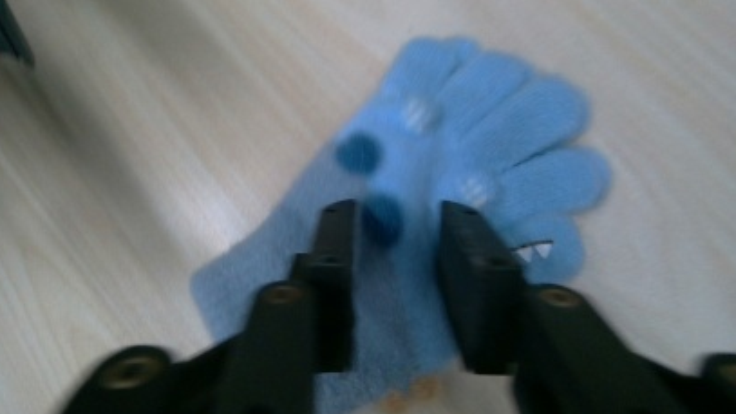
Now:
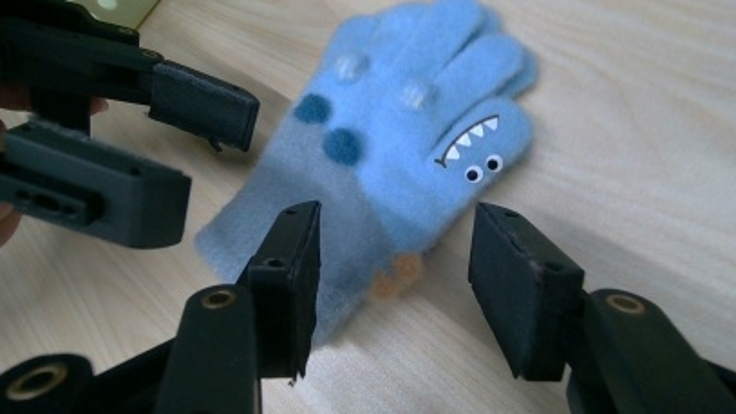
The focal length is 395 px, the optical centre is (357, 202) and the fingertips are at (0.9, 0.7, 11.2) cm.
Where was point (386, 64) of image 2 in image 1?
[459, 132]
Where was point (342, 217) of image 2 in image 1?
[373, 305]
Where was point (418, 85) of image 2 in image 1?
[485, 184]
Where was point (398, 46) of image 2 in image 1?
[479, 115]
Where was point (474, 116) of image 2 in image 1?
[529, 234]
